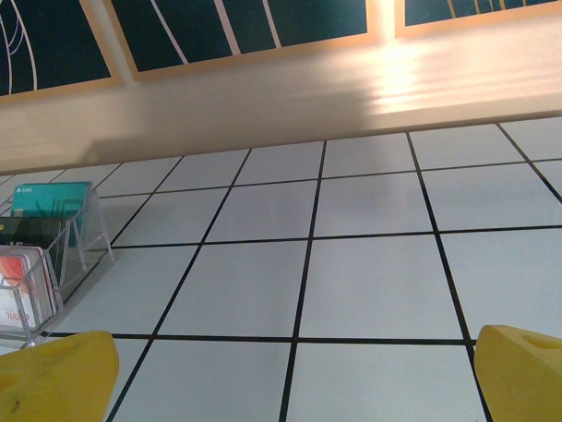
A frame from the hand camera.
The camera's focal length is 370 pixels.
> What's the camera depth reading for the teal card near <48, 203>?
Around 12.5 inches
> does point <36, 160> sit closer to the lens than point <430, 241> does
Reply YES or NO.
NO
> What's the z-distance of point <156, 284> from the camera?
Around 11.6 inches
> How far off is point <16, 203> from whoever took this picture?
Around 12.9 inches
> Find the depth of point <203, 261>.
Around 12.1 inches
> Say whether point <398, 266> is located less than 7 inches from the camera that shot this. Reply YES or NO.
NO
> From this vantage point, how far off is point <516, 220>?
Around 10.9 inches
